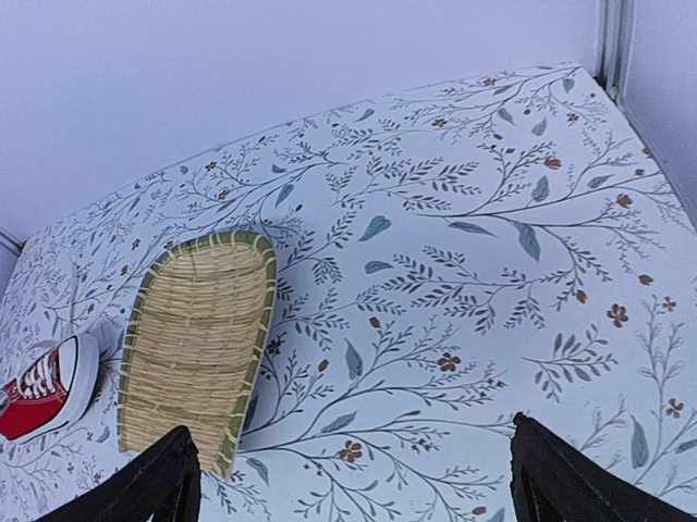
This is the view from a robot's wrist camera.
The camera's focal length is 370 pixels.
Work out how far the spot at (69, 497) is from the camera's viewpoint. Report lengths in inches. Leave out the unit.
10.6
how far is it the spot at (125, 437) to the spot at (560, 314)
Report lengths in inches. Leave out the unit.
14.2
Along the viewing direction, how far away is the spot at (234, 79)? Report lengths in inches. Leave out the unit.
15.9
